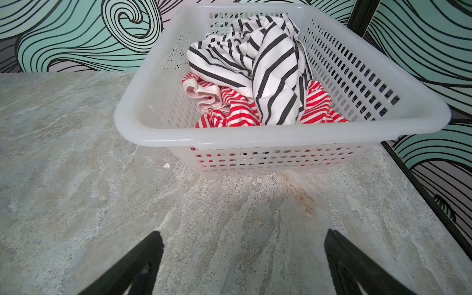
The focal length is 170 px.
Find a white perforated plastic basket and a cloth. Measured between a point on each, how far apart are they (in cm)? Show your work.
White perforated plastic basket: pixel (390, 107), depth: about 17.0 cm
Cloth: pixel (271, 77), depth: about 19.1 cm
Difference in the image plane: about 12.4 cm
Depth difference = 19.1 - 17.0 = 2.1 cm
Straight-line distance = sqrt(difference in the image plane^2 + depth difference^2) = sqrt(12.4^2 + 2.1^2) = 12.6 cm
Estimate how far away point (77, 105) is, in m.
0.291
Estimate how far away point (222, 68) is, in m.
0.217
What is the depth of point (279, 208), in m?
0.190
